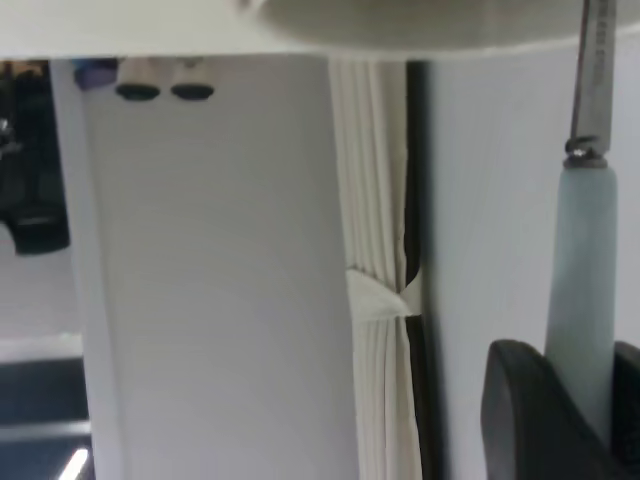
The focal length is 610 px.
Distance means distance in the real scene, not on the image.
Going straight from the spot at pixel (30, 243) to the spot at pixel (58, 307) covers 0.49 m.
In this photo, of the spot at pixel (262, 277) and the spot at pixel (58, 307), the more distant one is the spot at pixel (58, 307).
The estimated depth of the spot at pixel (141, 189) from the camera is 1.44 m.
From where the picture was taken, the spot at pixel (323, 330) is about 1.49 m away.
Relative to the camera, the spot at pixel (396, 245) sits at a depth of 1.28 m.
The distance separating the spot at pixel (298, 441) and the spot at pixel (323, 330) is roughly 0.28 m.
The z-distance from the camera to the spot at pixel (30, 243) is 3.25 m.
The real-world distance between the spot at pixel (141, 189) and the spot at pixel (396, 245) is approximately 0.62 m.
